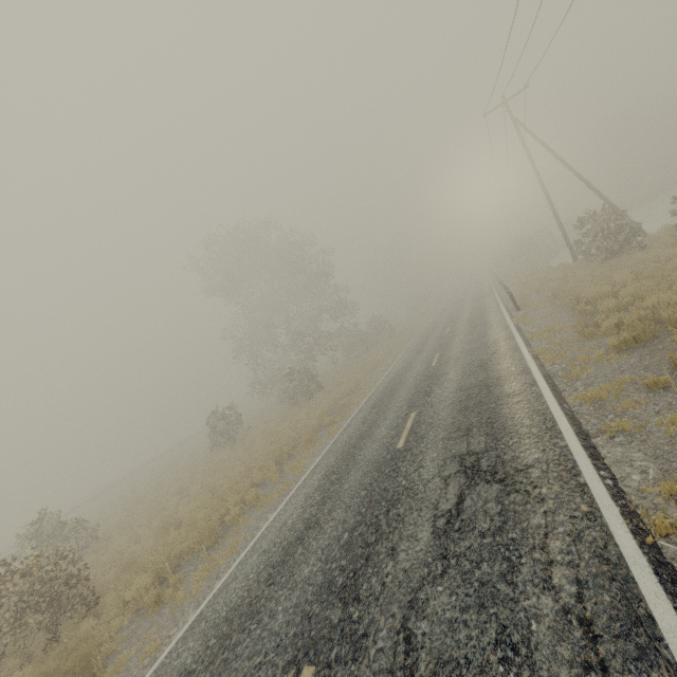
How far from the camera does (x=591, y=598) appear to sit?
3277 mm

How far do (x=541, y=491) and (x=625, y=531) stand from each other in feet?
3.85

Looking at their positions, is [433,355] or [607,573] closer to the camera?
[607,573]

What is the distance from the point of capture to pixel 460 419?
334 inches

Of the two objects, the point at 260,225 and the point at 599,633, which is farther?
the point at 260,225

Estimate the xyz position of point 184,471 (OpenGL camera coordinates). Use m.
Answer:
(-10.81, -9.32, -23.77)

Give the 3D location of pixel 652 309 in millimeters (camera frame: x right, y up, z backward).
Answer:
(8107, 752, -8750)

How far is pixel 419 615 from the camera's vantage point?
3953 millimetres

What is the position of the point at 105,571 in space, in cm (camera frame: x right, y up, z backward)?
(-812, -812, -1179)

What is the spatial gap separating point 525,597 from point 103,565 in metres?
14.9

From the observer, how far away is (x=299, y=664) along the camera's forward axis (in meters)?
4.12

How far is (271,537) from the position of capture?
784 centimetres

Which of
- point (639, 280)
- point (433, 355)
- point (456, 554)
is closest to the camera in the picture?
point (456, 554)

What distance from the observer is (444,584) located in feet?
13.7

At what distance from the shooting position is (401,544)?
5246 millimetres

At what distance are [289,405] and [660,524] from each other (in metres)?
24.8

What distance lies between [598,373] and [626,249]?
42.8ft

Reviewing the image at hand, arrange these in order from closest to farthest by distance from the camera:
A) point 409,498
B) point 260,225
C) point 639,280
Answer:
point 409,498
point 639,280
point 260,225

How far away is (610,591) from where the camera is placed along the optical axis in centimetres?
326

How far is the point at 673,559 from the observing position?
3377mm

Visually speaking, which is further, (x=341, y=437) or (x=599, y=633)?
(x=341, y=437)

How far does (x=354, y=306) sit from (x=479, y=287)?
18084 mm
